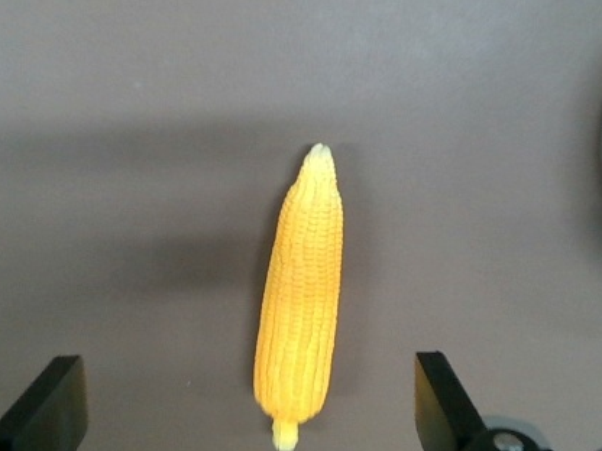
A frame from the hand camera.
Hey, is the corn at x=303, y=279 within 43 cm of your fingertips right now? yes
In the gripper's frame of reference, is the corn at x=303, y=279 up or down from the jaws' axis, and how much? down: 3.5 cm
